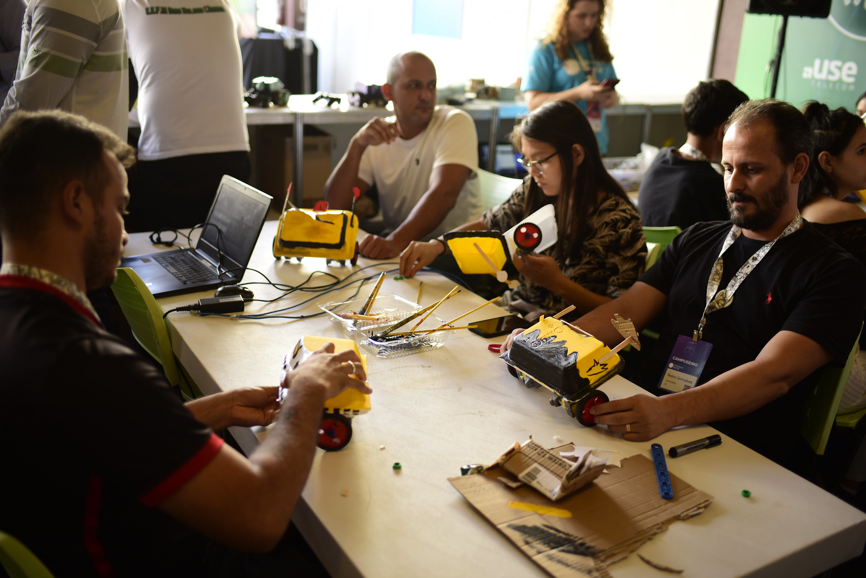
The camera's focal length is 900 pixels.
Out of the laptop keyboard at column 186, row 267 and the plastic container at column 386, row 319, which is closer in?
the plastic container
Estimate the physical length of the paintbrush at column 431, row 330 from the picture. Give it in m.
around 0.18 m
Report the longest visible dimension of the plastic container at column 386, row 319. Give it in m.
around 0.27 m
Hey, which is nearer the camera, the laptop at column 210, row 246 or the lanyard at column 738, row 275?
the lanyard
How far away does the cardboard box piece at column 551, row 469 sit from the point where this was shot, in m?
around 1.40 m
